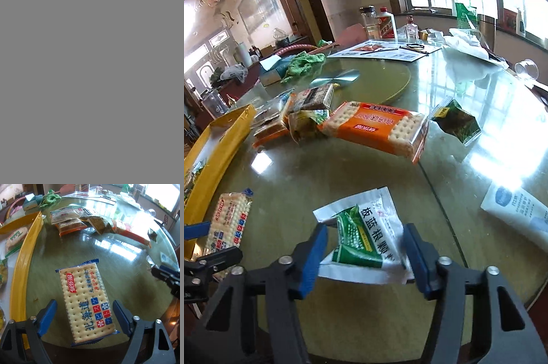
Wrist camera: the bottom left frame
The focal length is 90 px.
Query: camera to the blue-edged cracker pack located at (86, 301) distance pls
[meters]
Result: 0.100 meters
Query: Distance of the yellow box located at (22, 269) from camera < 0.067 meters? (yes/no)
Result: no
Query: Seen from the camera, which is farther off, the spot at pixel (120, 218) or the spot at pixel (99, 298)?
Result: the spot at pixel (120, 218)
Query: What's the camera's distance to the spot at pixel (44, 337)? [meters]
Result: 0.111 meters
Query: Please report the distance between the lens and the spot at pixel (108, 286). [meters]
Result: 0.165 meters
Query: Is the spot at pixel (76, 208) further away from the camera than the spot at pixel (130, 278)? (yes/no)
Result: yes
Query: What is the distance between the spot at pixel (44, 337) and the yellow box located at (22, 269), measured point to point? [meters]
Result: 0.128 meters
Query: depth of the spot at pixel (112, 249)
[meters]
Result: 0.205 meters
